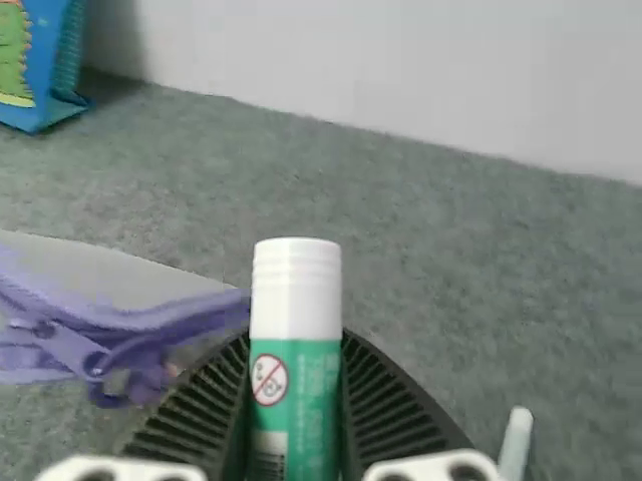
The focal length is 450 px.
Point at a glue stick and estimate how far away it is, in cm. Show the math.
Pixel: (295, 318)
Edge pixels: (249, 358), (339, 360)
Span in the image = √((339 − 249)² + (360 − 358)²) = 90 px
True span ≈ 2.1 cm
Distance from the camera = focal length × true span / span in the image = 450 × 2.1 / 90 = 10.5 cm
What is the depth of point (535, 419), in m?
0.271
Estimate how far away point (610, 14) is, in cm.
35.1
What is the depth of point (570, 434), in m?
0.266
